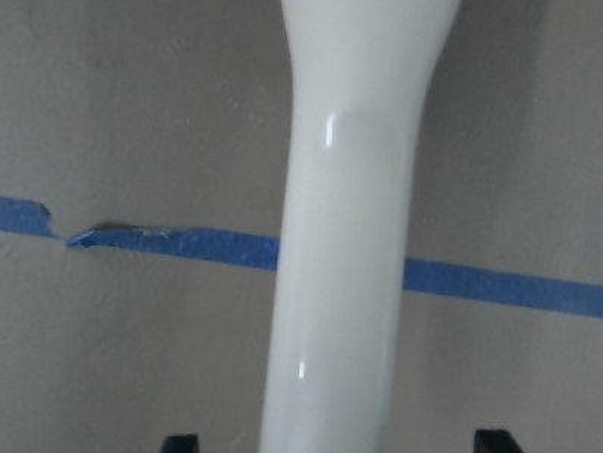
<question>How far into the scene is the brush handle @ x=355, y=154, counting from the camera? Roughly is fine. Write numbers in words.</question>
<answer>thirteen centimetres</answer>
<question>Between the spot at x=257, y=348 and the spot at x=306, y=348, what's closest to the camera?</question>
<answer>the spot at x=306, y=348</answer>
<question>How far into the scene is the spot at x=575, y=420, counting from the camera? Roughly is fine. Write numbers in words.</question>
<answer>twenty-two centimetres</answer>
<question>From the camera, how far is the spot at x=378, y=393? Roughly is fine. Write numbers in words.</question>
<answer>fourteen centimetres</answer>
